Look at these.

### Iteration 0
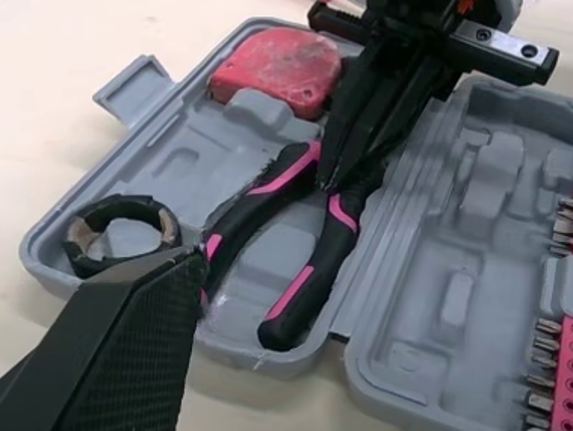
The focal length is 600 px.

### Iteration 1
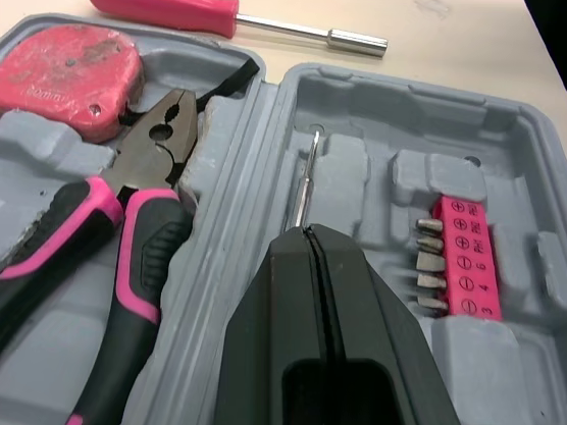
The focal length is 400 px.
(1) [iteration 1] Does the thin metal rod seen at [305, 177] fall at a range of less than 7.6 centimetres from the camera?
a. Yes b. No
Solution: b. No
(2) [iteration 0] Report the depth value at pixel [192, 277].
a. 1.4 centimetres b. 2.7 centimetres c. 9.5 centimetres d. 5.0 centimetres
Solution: c. 9.5 centimetres
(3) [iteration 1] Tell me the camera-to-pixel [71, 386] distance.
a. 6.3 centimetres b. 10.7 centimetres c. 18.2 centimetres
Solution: b. 10.7 centimetres
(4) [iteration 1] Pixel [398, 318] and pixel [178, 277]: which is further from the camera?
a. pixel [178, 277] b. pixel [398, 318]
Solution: a. pixel [178, 277]
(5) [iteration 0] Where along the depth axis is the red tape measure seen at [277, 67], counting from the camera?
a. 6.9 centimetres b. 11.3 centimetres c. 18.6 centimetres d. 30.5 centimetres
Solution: d. 30.5 centimetres
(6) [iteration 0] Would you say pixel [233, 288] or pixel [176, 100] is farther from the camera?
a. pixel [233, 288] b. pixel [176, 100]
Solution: b. pixel [176, 100]
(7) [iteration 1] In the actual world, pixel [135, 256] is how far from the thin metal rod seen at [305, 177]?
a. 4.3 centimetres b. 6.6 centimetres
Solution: b. 6.6 centimetres
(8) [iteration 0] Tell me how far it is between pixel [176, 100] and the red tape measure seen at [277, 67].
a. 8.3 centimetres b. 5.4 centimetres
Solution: b. 5.4 centimetres
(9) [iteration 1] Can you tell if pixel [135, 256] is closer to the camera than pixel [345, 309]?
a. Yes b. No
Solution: b. No
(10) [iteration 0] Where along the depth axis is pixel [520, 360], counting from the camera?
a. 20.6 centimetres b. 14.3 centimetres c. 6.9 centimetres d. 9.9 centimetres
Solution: a. 20.6 centimetres
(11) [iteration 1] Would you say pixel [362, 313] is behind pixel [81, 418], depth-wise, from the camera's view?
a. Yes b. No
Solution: b. No
